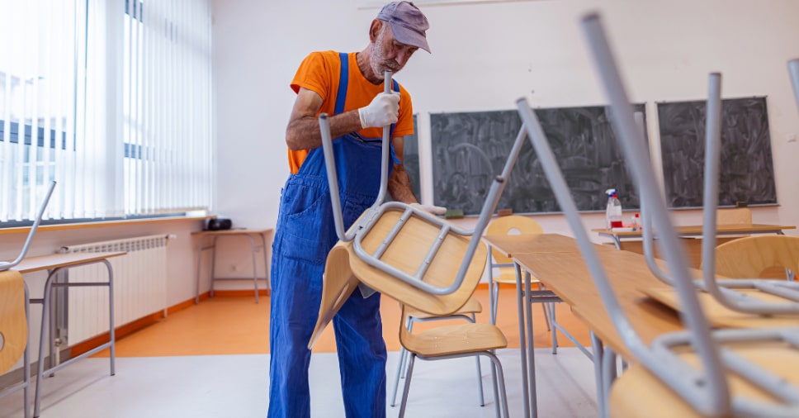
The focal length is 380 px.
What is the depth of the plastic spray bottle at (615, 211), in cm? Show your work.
Opposite edges: (612, 188), (615, 228)
True span ≈ 32.4 cm
Span in pixels = √((615 − 612)² + (228 − 188)²) = 40 px
Depth = focal length × true span / span in pixels = 380 × 32.4 / 40 = 307.8 cm
